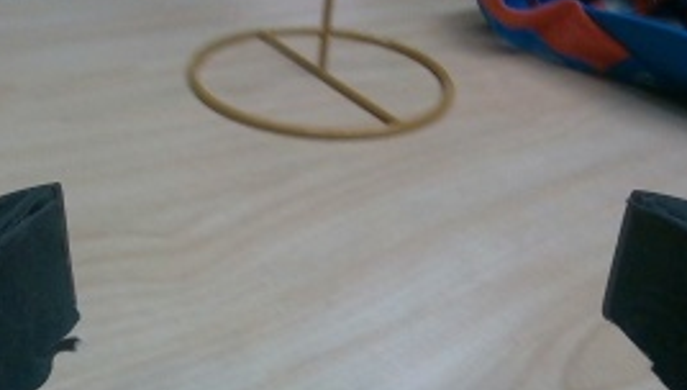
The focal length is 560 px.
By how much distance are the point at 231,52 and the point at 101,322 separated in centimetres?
23.5

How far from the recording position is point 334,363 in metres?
0.17

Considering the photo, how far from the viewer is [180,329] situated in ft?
0.56

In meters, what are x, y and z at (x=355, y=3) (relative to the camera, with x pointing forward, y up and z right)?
(0.479, 0.164, 0.009)

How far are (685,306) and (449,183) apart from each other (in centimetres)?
17.8

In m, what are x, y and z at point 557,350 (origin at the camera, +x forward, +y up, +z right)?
(0.183, -0.049, 0.067)

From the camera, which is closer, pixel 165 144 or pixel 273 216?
pixel 273 216

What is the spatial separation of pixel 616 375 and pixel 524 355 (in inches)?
1.07

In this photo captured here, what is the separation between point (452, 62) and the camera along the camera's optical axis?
38.6 centimetres

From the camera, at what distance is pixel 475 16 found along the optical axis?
1.580ft

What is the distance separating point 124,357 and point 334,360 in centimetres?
6.2

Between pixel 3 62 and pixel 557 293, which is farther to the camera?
pixel 3 62

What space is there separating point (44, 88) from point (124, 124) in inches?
2.54

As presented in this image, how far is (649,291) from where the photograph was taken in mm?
88

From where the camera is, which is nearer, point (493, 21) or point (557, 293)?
point (557, 293)

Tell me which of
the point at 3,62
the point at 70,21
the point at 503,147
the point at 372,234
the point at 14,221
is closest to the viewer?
the point at 14,221

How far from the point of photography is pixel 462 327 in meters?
0.19

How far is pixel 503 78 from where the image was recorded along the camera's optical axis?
14.62 inches

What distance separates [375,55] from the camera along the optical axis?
1.256 feet

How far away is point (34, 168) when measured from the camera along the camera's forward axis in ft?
0.75

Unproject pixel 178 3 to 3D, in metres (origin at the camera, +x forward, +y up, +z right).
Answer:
(0.437, 0.155, -0.134)

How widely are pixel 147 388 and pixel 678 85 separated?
0.36 m

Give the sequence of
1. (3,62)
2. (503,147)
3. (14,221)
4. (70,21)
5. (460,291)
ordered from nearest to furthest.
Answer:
1. (14,221)
2. (460,291)
3. (503,147)
4. (3,62)
5. (70,21)
